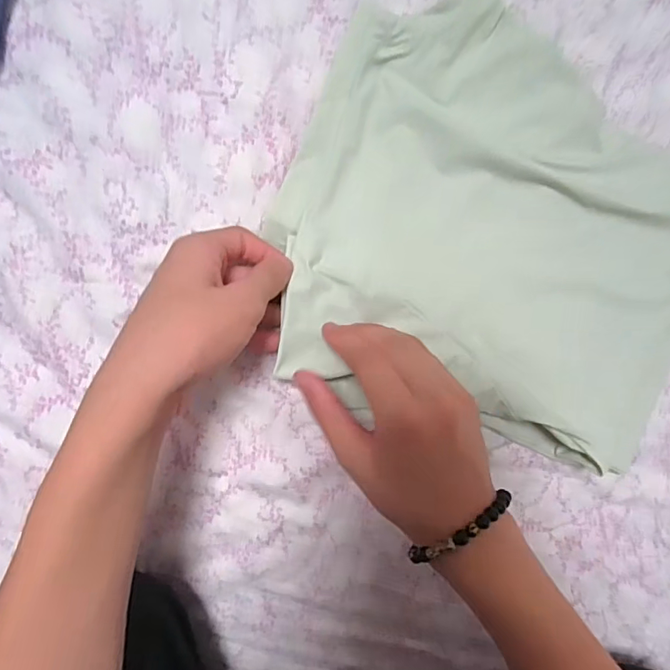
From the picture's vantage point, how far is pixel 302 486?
333 mm

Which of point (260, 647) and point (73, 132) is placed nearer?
point (73, 132)

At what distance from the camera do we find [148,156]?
322 mm

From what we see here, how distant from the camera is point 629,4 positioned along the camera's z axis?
33.4cm

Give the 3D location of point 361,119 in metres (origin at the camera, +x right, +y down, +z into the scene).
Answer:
(0.017, -0.131, 0.317)

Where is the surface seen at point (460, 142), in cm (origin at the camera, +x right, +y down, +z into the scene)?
(8.0, -12.1, 32.2)

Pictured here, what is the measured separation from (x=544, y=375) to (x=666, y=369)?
0.096m

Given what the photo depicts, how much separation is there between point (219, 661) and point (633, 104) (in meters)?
0.485

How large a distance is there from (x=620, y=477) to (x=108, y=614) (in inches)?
13.10

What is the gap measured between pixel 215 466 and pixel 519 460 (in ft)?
0.694

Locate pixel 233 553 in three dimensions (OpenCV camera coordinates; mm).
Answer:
(-70, 152, 344)

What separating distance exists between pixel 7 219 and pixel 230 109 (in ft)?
0.489

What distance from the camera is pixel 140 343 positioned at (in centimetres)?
23.0

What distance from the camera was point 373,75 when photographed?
31.3cm

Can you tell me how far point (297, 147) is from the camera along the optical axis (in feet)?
1.066

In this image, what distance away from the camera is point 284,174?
0.325 meters

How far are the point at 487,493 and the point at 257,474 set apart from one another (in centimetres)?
15.2

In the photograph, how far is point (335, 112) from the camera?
0.316m

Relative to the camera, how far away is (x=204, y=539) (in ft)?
1.131

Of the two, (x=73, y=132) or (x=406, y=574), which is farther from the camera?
(x=406, y=574)

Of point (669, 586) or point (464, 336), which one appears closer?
point (464, 336)
